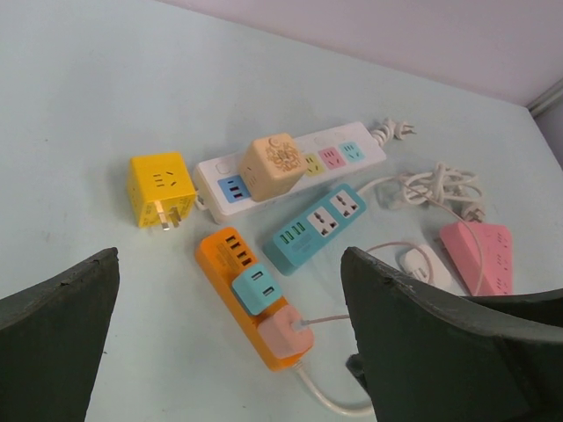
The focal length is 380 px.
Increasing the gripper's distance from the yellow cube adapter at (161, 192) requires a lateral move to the right.
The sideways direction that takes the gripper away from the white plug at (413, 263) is left.
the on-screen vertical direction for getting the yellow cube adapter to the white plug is down
